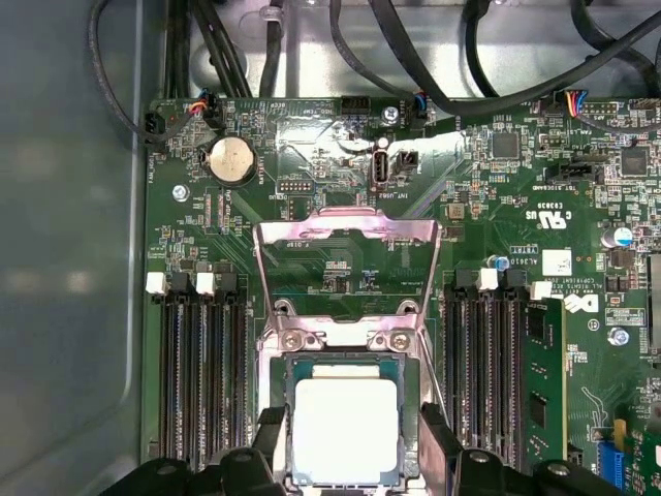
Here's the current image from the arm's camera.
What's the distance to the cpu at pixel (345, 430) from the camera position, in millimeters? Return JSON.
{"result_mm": 171}
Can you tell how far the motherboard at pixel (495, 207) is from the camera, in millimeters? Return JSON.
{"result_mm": 183}
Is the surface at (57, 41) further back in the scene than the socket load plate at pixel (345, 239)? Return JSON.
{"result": false}
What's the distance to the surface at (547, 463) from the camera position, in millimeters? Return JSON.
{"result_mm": 102}
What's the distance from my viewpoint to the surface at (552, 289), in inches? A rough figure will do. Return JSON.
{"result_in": 7}
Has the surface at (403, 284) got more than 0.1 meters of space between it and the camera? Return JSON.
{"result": true}
